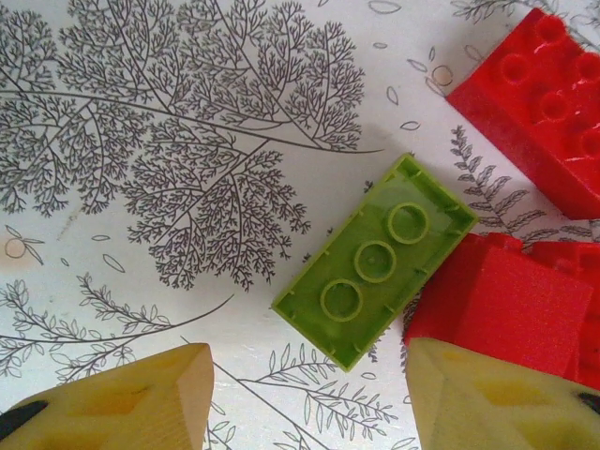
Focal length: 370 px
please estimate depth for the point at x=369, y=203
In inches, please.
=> 4.9in
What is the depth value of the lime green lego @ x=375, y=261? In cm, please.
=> 12.0cm
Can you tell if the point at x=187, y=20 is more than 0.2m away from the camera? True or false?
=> False
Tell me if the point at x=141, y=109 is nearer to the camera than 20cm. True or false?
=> True
